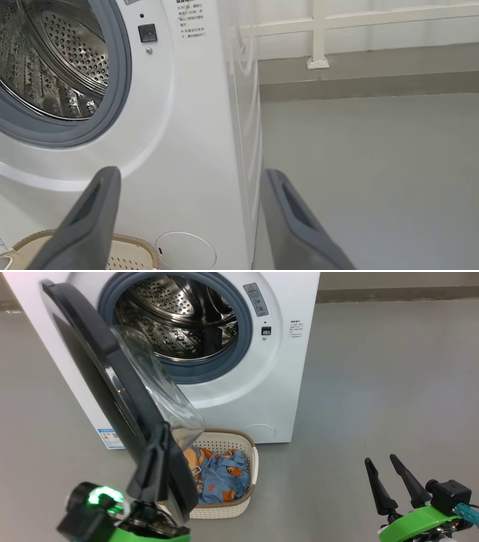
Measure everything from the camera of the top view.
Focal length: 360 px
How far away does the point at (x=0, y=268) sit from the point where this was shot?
Approx. 541 mm.
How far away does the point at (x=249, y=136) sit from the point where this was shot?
Approx. 623 mm.
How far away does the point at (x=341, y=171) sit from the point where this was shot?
Approx. 906 mm.
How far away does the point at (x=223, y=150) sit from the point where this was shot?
Approx. 489 mm.
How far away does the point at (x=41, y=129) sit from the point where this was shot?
Approx. 544 mm.
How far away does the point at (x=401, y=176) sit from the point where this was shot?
Approx. 874 mm.
